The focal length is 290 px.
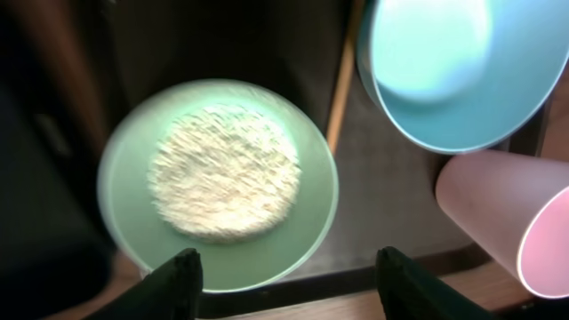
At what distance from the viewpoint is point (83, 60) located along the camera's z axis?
16.1 cm

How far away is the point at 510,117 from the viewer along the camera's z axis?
0.548 feet

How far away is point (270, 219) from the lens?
0.197m

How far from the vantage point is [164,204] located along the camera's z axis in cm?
17.8

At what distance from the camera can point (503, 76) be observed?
18.1 centimetres

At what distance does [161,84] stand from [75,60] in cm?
4.7

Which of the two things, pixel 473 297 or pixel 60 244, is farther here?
pixel 473 297

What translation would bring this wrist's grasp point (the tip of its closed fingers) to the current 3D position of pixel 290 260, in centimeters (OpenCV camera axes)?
(0.3, 2.5, 7.6)

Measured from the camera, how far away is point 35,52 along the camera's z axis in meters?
0.156

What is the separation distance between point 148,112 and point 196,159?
0.043 metres

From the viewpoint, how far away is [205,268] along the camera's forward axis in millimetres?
175

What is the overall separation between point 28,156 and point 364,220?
226 millimetres

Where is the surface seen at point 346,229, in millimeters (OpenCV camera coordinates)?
(46, 53, 224)

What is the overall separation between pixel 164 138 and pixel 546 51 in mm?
225

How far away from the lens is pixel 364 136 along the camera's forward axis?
20.4 cm

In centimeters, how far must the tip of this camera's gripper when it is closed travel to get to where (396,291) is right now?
3.5

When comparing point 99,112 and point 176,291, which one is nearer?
point 176,291

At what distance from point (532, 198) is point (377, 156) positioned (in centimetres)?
9.0

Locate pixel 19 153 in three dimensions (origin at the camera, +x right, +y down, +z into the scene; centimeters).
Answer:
(-15.9, -0.4, 16.9)

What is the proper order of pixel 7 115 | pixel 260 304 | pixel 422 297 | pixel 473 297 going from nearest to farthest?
pixel 422 297 < pixel 7 115 < pixel 260 304 < pixel 473 297

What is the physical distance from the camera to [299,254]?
17.0cm

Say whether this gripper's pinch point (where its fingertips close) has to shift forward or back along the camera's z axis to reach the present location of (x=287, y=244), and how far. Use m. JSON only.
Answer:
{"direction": "forward", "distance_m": 0.083}

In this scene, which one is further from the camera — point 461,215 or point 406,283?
point 461,215

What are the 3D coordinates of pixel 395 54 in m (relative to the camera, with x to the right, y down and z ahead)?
(0.070, -0.068, 0.185)

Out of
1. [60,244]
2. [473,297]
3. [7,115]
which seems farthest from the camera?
[473,297]

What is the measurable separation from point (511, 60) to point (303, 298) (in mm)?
221

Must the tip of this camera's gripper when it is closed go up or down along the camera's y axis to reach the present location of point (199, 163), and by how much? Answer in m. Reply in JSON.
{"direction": "up", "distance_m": 0.032}
